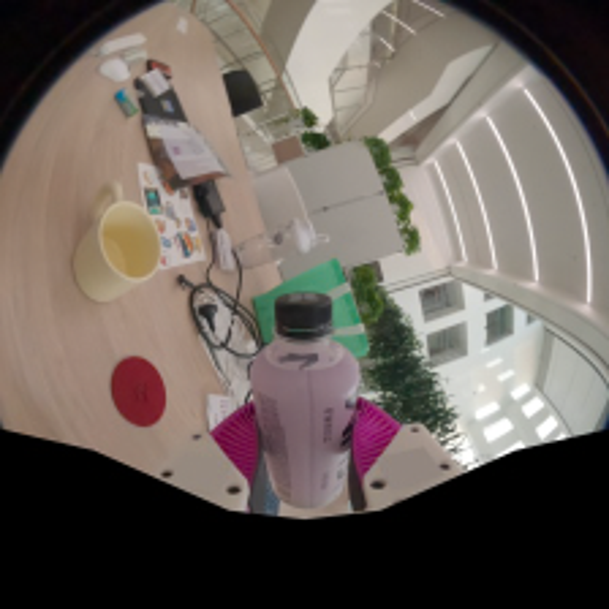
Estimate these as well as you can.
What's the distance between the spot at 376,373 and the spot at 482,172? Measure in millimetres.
5133
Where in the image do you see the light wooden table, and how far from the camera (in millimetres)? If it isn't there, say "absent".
110,327, 210 mm
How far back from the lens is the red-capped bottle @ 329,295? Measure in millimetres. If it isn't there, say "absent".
absent
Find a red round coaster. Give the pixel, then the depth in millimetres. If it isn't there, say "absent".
142,390, 233 mm
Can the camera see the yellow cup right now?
yep
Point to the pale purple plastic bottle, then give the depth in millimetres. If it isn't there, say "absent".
305,409, 92 mm
